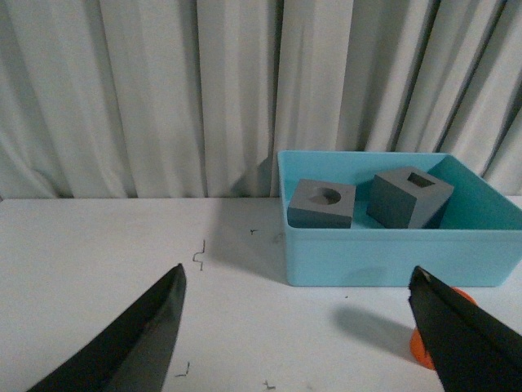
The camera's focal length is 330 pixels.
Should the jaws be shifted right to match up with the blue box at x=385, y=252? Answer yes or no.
yes

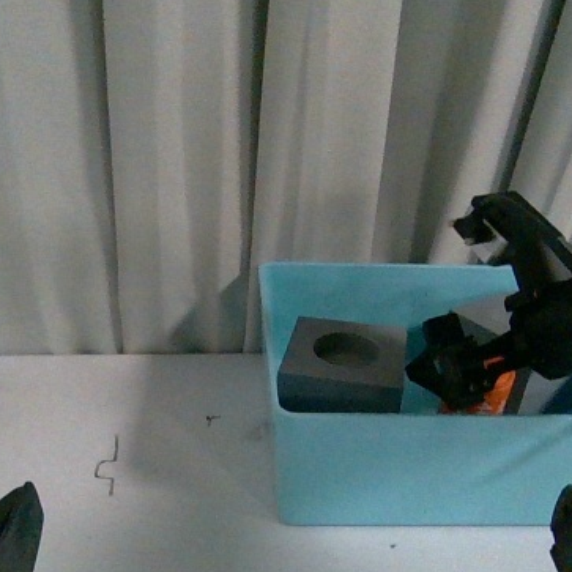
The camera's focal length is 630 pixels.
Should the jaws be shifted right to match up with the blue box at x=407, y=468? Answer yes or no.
yes

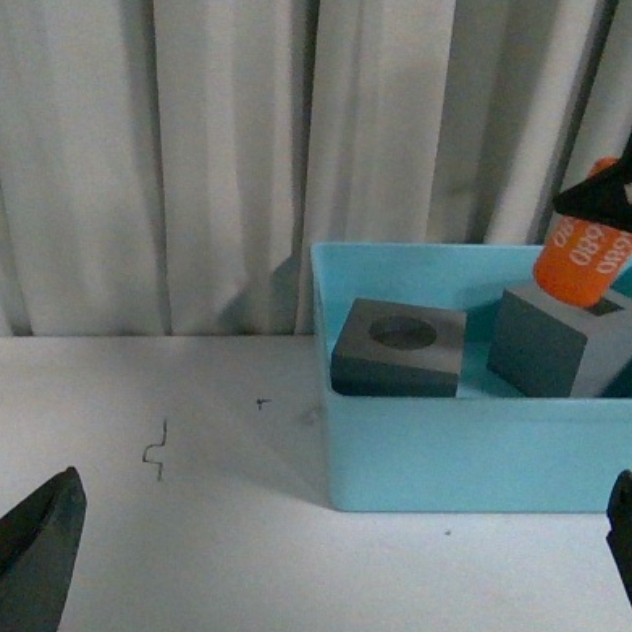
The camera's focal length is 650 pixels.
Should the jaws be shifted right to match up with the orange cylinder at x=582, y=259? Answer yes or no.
yes

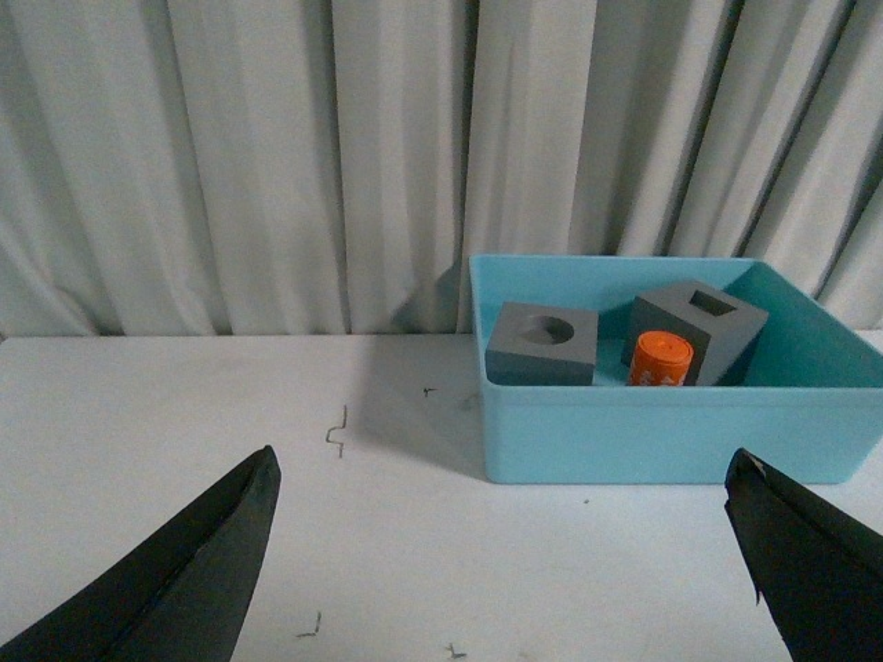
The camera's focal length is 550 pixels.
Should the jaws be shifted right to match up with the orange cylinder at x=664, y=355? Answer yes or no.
yes

